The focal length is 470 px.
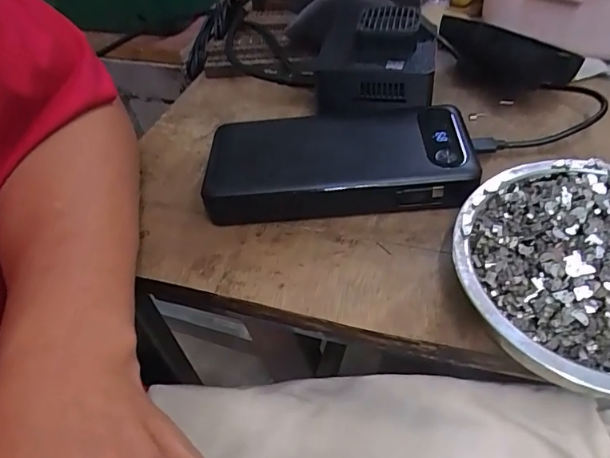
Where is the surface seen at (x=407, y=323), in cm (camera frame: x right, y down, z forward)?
(4.8, 4.4, 21.8)

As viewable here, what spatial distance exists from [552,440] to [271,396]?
131mm

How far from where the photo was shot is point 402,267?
24.2 cm

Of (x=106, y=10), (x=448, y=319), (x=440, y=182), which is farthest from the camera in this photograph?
(x=106, y=10)

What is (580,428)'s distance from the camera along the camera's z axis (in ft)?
0.639

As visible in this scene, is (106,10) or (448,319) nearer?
(448,319)

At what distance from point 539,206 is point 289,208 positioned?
0.425 feet

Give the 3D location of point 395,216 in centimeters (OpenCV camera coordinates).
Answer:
(5.1, -0.7, 26.5)

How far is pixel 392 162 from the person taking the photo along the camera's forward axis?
0.264 metres

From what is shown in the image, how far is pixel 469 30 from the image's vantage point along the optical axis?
0.354 metres

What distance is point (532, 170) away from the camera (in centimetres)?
23.8

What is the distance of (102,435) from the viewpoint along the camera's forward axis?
6.36 inches

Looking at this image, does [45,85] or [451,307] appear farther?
[45,85]

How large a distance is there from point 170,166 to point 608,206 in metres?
0.259

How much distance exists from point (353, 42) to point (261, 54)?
0.362ft

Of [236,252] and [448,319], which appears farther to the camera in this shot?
[236,252]

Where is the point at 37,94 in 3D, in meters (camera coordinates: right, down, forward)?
(-0.138, -0.069, 0.248)

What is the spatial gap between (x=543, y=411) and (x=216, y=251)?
179mm

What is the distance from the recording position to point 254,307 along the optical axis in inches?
9.52

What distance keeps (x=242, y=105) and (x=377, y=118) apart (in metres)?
0.119

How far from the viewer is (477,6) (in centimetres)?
40.2

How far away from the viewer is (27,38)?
24.6 centimetres

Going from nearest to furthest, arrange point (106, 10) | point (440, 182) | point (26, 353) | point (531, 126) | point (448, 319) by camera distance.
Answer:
point (26, 353) → point (448, 319) → point (440, 182) → point (531, 126) → point (106, 10)
